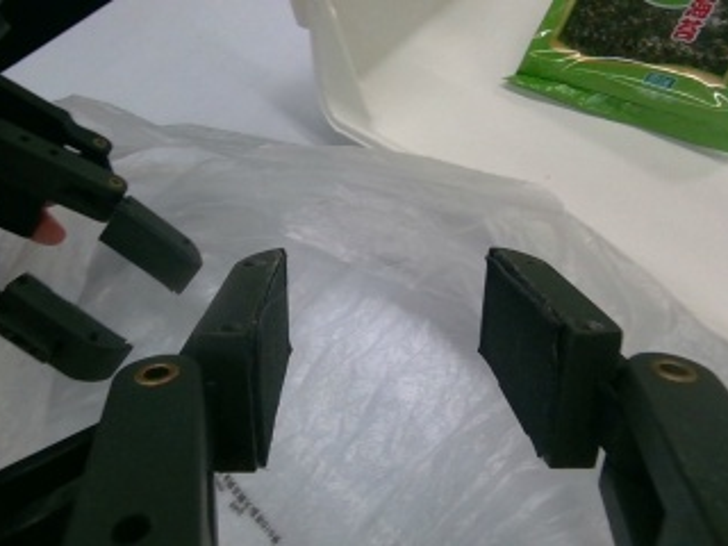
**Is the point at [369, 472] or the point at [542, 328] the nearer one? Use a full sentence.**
Measured from the camera, the closer of the point at [369, 472] and the point at [542, 328] is the point at [542, 328].

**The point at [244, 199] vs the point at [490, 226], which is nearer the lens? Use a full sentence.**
Between the point at [244, 199] and the point at [490, 226], the one that comes first in depth is the point at [490, 226].

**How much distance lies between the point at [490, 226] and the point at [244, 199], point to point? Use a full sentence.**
The point at [244, 199] lies at a distance from the point at [490, 226] of about 5 in.

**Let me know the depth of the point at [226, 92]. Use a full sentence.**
The range from the camera to the point at [226, 92] is 13 in.

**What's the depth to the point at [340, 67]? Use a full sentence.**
The range from the camera to the point at [340, 67] is 10 in.

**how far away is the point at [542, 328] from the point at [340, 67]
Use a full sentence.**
The 3D distance between the point at [340, 67] and the point at [542, 328] comes to 8 in.

